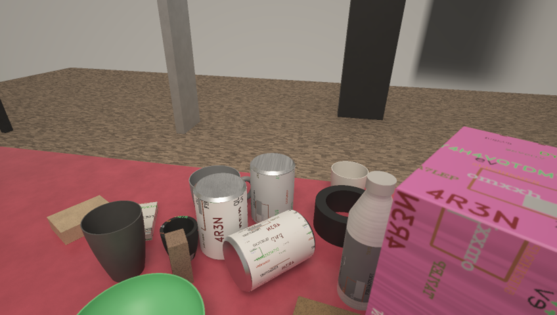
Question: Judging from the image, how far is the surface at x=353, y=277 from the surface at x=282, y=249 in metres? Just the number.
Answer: 0.09

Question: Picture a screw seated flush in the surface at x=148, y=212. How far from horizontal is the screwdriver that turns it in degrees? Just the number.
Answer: 90

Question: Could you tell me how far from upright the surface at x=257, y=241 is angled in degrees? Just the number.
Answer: 72

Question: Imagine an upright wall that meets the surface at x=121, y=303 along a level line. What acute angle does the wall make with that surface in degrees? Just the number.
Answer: 44

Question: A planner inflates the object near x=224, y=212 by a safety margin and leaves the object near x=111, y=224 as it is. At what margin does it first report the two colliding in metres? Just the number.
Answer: 0.07

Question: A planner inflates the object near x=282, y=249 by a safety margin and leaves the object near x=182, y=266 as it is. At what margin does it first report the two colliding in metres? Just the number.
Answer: 0.04

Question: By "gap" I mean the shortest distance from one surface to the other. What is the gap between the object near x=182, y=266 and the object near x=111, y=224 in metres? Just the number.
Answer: 0.03

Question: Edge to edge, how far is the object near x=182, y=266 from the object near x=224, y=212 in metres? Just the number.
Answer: 0.03

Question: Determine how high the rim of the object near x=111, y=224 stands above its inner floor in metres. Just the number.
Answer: 0.09

